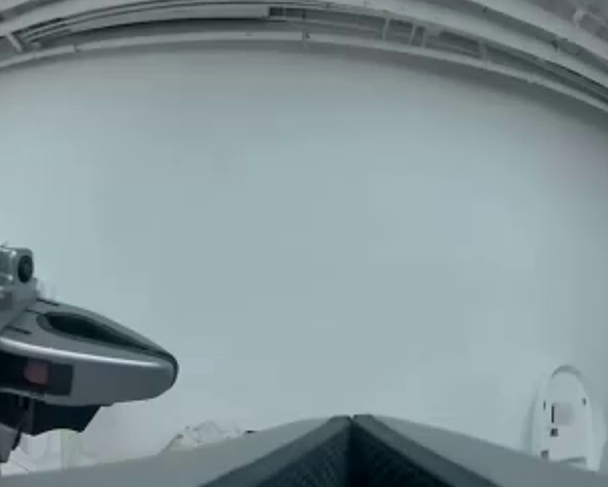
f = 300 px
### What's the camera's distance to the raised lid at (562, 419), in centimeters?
95.5

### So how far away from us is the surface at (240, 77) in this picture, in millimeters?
1498

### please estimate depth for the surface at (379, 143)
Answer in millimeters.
1389

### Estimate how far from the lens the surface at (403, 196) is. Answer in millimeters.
1323

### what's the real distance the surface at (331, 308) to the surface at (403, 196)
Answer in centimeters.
60.4

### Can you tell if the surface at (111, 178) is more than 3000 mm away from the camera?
no

